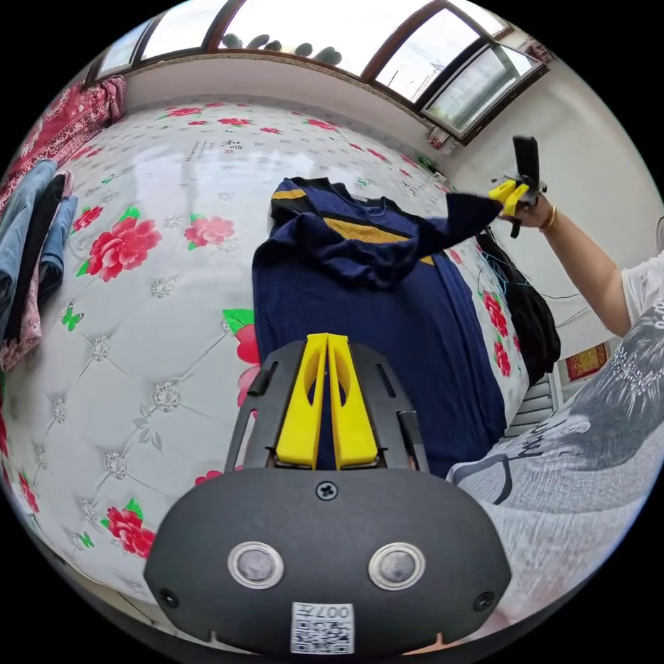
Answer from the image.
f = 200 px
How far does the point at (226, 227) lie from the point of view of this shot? 29.5 cm
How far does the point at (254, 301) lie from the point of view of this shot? 26.1 cm
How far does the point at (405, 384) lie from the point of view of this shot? 30.9 cm
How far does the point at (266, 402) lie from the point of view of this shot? 7.7 cm
